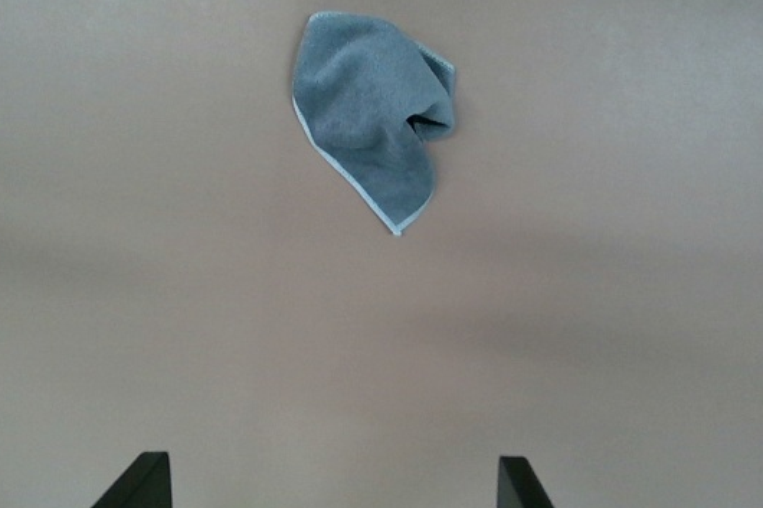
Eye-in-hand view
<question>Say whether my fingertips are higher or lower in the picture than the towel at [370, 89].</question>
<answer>lower</answer>
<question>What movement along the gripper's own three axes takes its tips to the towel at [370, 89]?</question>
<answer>0.009 metres right, 0.178 metres up, 0.367 metres forward</answer>
